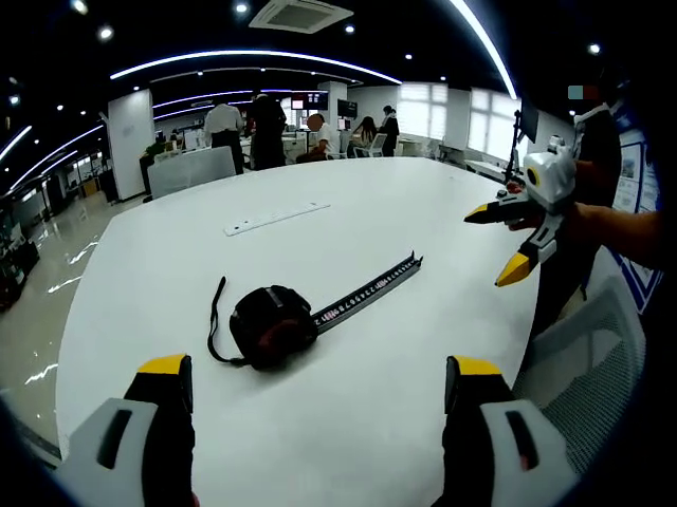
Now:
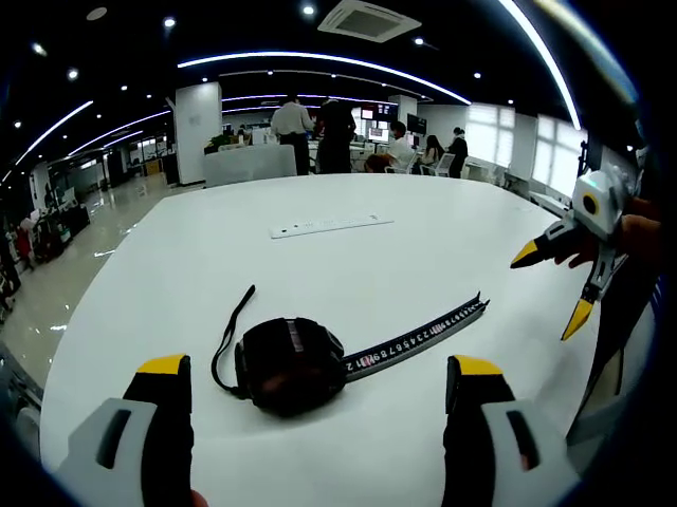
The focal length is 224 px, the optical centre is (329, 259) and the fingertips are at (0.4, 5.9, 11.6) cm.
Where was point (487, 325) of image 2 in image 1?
[424, 278]
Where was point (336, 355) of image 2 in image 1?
[307, 309]
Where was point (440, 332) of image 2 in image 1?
[384, 286]
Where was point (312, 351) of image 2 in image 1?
[289, 306]
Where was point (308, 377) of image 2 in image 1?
[289, 328]
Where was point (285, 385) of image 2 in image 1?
[272, 338]
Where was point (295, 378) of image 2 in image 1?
[279, 330]
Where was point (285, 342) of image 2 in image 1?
[268, 302]
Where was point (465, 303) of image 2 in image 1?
[402, 261]
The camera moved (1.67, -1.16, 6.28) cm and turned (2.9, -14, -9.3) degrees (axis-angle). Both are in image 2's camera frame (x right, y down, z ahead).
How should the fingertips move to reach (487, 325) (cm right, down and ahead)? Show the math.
In image 1: (424, 278)
Lens distortion: too large to triangulate
Estimated depth ≈ 24.7 cm
Right of the camera ≈ 22.1 cm
Down from the camera ≈ 9.3 cm
Offset = (right, down, depth) - fingertips = (22.1, 9.3, 24.7) - (0.4, 5.9, 11.6) = (21.7, 3.4, 13.1) cm
Is that point where the fingertips would close? no
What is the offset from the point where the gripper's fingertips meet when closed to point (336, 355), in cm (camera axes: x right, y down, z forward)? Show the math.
In image 1: (307, 309)
Lens distortion: too large to triangulate
Estimated depth ≈ 16.0 cm
Right of the camera ≈ 0.6 cm
Down from the camera ≈ 7.3 cm
Offset = (right, down, depth) - fingertips = (0.6, 7.3, 16.0) - (0.4, 5.9, 11.6) = (0.2, 1.4, 4.4) cm
Is that point where the fingertips would close? no
